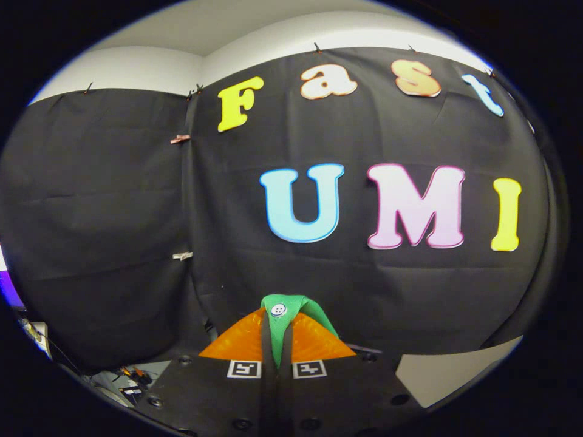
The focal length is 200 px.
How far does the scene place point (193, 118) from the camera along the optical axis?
3.304 ft

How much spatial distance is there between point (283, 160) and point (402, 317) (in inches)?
34.26

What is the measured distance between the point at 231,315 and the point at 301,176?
3.026 feet

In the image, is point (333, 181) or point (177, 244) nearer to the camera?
point (333, 181)

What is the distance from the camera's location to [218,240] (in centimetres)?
94.5

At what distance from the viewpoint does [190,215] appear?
1.014 m

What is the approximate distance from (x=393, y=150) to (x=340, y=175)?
0.741 ft

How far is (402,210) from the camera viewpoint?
604mm

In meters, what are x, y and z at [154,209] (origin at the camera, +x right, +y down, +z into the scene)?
(-0.715, -0.065, 0.866)

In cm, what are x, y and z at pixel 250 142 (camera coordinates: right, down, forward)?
(-18.2, -39.8, 83.6)

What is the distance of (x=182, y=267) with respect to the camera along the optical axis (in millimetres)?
975

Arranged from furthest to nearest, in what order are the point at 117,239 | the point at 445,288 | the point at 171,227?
the point at 171,227
the point at 117,239
the point at 445,288

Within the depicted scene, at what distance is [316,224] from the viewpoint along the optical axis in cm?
73.4

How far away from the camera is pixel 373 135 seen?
0.623m

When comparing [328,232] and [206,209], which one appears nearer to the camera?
[328,232]

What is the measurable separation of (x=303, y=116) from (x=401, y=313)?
98.4cm

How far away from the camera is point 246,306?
0.904 metres
